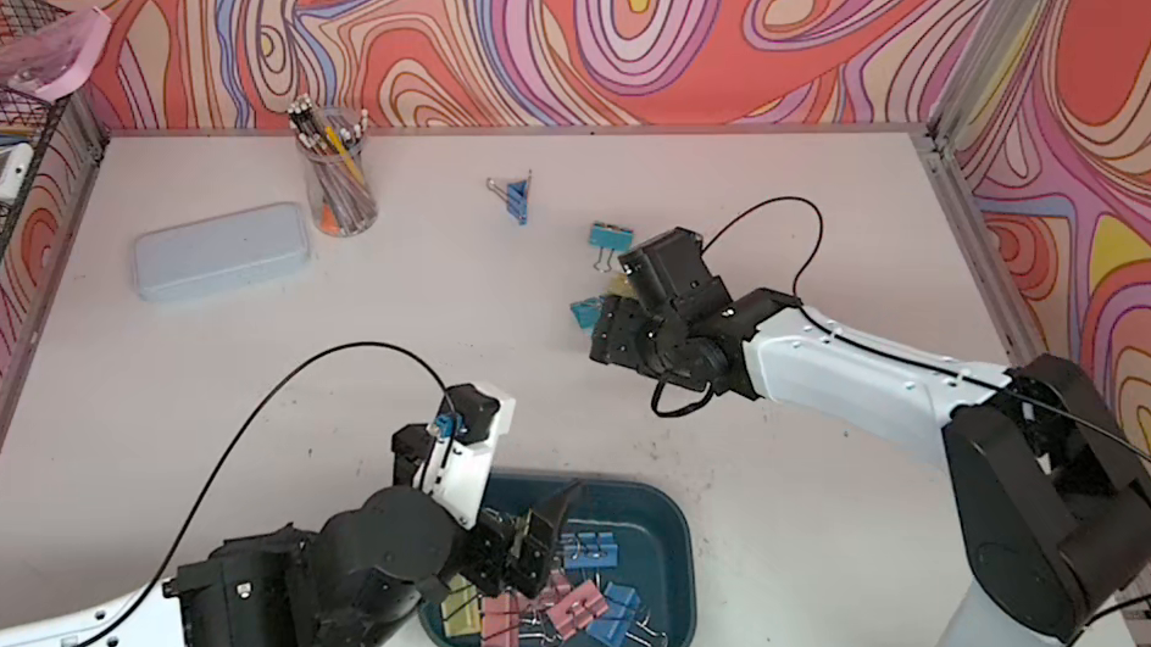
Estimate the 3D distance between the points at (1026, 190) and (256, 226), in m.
0.949
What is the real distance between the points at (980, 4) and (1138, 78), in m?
0.259
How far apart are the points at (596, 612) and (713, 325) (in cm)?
31.2
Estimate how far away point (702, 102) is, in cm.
124.0
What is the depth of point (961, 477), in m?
0.490
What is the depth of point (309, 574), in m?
0.529
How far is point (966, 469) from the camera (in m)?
0.485
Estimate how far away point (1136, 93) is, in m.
0.905
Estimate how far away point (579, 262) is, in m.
1.101
